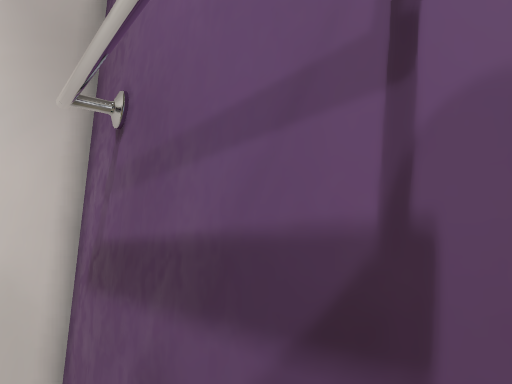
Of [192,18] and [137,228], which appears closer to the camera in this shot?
[192,18]

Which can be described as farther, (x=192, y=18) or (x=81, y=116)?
(x=81, y=116)

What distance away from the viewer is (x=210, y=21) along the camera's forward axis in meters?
0.389

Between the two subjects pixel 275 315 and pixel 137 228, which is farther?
pixel 137 228

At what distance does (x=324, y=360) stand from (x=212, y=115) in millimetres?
205

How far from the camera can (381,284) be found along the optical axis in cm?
19.5

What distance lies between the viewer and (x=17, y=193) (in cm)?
68.5

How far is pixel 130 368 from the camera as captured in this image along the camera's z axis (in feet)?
1.460

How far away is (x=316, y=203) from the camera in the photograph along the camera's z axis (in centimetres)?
23.8

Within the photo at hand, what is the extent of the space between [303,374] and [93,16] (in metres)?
0.709

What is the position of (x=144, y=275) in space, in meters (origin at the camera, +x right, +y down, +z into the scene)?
(-0.103, 0.077, 0.446)

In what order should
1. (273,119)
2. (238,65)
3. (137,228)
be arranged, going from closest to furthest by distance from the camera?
1. (273,119)
2. (238,65)
3. (137,228)

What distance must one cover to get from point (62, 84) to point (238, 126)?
0.512 m

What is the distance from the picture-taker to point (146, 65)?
53.3 cm

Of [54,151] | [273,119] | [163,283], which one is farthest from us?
[54,151]

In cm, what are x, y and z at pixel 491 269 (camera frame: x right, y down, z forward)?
(7.6, 2.5, 15.5)

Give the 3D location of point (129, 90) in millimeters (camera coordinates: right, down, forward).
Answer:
(-153, -122, 582)

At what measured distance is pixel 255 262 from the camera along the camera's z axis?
280 mm

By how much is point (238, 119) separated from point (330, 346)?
16.5cm

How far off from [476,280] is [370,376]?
6.2 centimetres

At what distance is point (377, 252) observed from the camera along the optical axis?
0.199 m

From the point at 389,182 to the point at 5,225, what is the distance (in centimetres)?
62.6

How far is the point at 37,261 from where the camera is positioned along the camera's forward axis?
69.0cm
